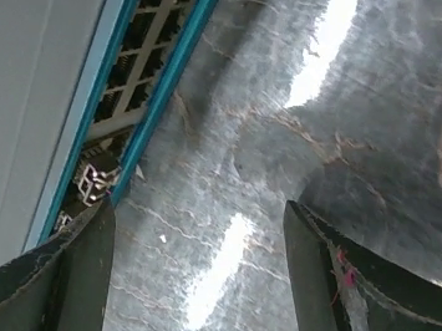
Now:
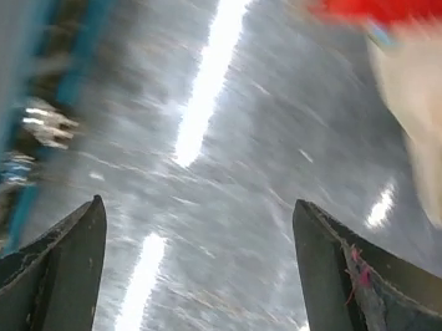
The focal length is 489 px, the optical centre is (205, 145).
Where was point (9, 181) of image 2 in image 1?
hidden
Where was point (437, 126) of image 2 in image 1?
out of view
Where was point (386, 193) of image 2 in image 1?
out of view
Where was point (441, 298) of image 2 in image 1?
on the gripper
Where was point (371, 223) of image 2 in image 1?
out of view
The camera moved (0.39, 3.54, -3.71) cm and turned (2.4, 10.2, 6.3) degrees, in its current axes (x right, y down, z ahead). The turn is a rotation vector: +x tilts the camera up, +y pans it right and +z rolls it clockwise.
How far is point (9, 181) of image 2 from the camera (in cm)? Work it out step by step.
Same point in image 1: hidden, so can't triangulate
Depth by eye ≈ 20.3 cm
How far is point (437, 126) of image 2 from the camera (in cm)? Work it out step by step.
Same point in image 1: out of view, so can't triangulate
Depth by eye ≈ 12.6 cm
